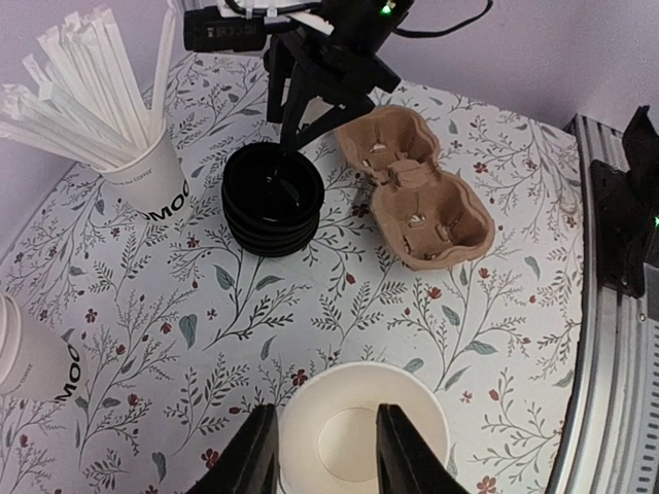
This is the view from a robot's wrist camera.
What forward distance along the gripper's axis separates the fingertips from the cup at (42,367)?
8.6 centimeters
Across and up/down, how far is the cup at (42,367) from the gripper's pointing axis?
23.9 centimeters to the left / 10.1 centimeters down
